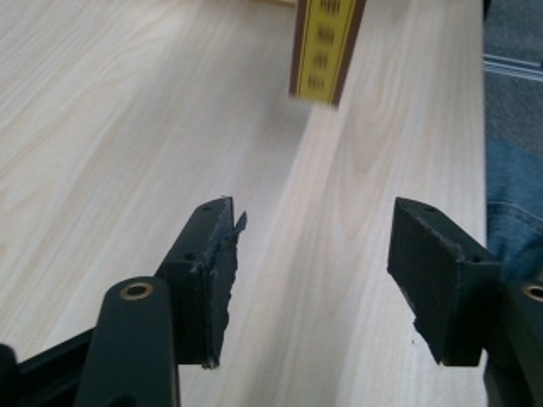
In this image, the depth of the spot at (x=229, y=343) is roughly 0.163 meters.
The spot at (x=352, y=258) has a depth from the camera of 0.183 meters.
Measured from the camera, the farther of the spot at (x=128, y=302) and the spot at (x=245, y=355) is the spot at (x=245, y=355).
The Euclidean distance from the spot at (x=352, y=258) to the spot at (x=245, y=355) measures 0.068 meters.
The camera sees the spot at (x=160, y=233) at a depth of 0.193 meters.
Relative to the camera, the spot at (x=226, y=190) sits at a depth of 0.206 meters.
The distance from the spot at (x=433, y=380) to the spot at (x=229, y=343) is 0.088 meters.
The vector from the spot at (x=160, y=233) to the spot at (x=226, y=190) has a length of 0.042 meters.
